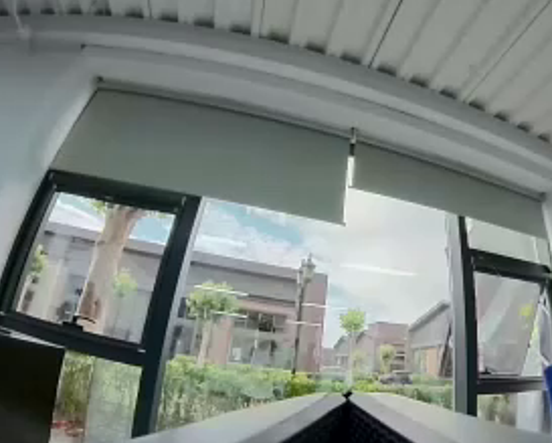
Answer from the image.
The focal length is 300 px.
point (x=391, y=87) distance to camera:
6.0ft
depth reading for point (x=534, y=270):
6.0ft
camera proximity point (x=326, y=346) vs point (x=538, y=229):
point (x=326, y=346)
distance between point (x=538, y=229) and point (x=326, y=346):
6.6ft
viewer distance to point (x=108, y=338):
4.6ft
